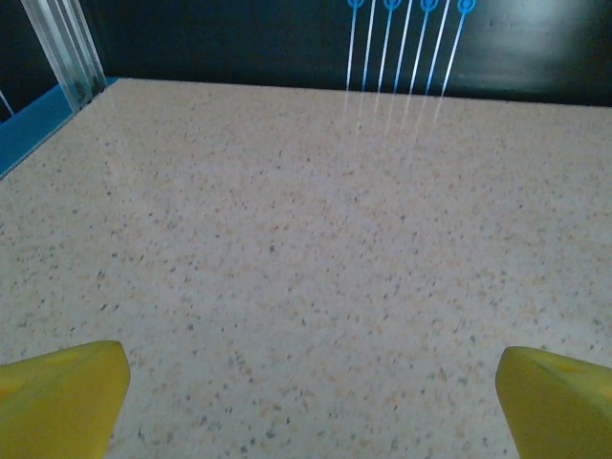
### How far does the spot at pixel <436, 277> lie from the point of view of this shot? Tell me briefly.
Its depth is about 0.225 m.

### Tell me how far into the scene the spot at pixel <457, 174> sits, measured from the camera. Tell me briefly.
0.303 m from the camera.

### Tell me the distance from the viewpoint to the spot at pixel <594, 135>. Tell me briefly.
I'd estimate 0.353 m.

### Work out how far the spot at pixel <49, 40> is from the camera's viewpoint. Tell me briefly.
0.406 m.

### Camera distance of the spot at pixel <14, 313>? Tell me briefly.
Approximately 0.202 m.

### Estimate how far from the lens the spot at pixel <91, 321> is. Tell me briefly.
Around 0.200 m.

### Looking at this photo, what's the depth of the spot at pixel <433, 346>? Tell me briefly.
Close to 0.192 m.

